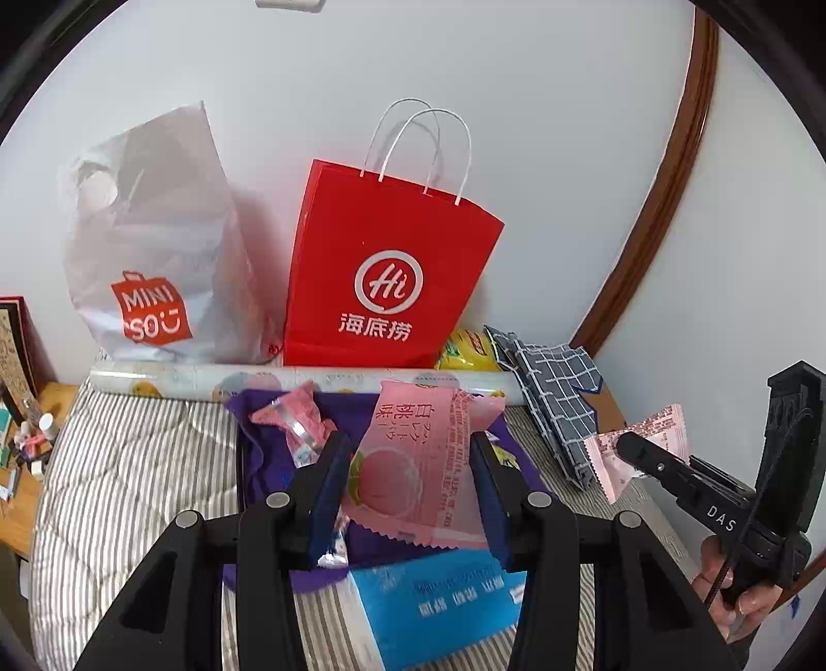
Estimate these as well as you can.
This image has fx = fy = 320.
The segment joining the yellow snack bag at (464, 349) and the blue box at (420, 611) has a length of 16 inches.
